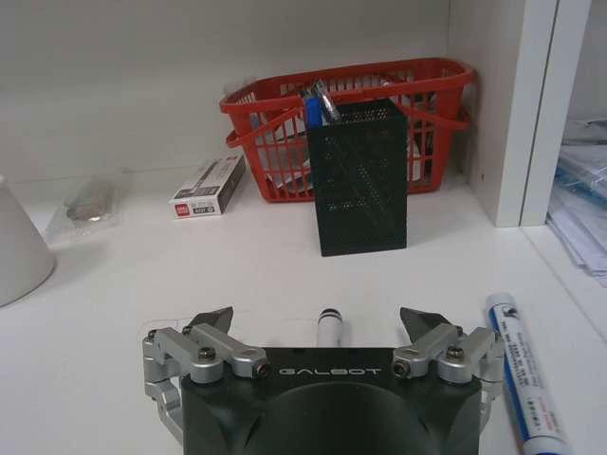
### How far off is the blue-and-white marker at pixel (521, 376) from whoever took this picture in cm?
It's about 17.6 cm away.

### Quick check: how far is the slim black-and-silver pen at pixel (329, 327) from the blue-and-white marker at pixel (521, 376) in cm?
They're about 10.1 cm apart.

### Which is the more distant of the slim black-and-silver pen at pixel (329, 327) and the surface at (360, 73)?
The surface at (360, 73) is deeper.

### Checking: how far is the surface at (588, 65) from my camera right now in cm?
Close to 44.9 cm.

